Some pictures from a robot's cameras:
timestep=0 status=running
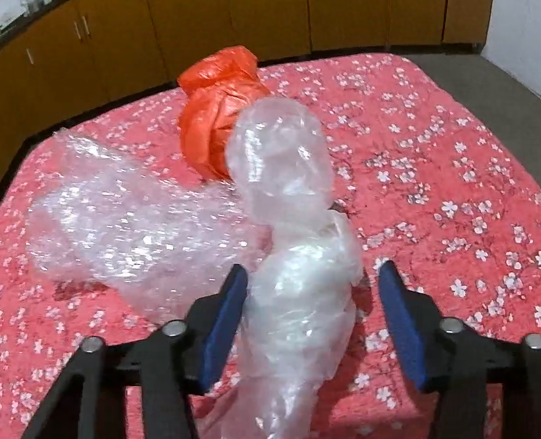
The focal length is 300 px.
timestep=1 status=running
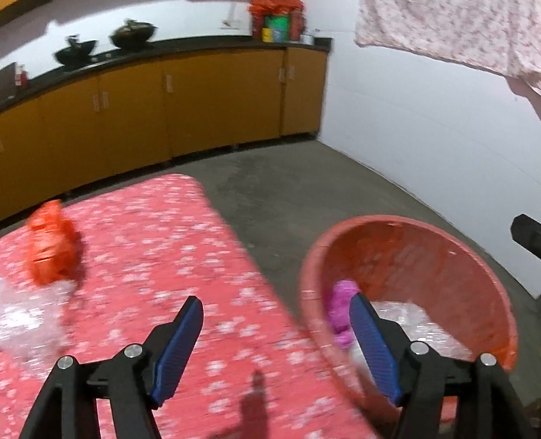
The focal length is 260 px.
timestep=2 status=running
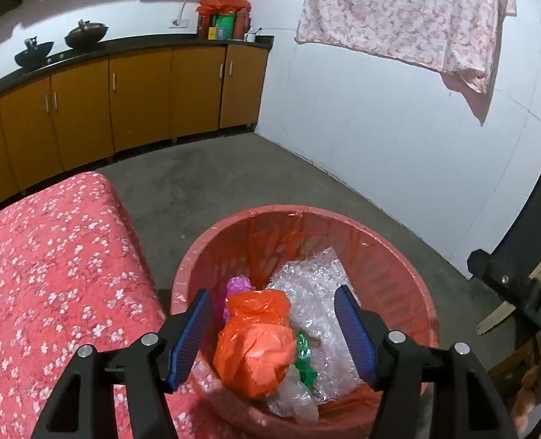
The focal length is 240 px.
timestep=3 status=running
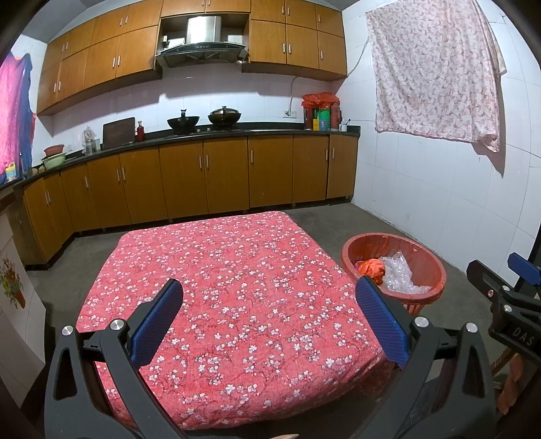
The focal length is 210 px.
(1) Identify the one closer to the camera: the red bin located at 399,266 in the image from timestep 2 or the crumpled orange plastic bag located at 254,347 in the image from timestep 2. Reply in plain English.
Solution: Pretty sure it's the crumpled orange plastic bag.
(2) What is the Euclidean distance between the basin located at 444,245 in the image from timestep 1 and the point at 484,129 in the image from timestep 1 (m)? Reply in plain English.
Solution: 1.034m
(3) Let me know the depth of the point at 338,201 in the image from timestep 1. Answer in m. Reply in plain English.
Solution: Roughly 1.285m from the viewpoint.
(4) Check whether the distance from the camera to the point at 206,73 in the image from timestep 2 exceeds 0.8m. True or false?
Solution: True.
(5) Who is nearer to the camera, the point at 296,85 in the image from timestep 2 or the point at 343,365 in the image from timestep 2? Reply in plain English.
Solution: Closer: the point at 343,365 in the image from timestep 2
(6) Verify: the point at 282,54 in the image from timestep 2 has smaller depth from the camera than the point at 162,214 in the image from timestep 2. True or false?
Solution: False.
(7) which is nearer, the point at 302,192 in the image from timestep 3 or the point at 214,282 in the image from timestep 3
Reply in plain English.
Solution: The point at 214,282 in the image from timestep 3 is the nearer one.
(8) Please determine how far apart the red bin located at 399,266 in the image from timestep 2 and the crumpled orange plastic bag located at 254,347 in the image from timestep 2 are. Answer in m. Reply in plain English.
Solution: That's roughly 0.214m.
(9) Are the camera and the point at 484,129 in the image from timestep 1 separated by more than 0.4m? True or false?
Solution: True.
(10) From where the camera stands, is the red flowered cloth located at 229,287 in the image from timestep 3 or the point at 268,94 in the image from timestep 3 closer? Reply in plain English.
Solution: The red flowered cloth located at 229,287 in the image from timestep 3, I think.
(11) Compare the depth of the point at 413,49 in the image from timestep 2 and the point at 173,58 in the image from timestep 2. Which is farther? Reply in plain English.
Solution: I'd go with the point at 173,58 in the image from timestep 2.
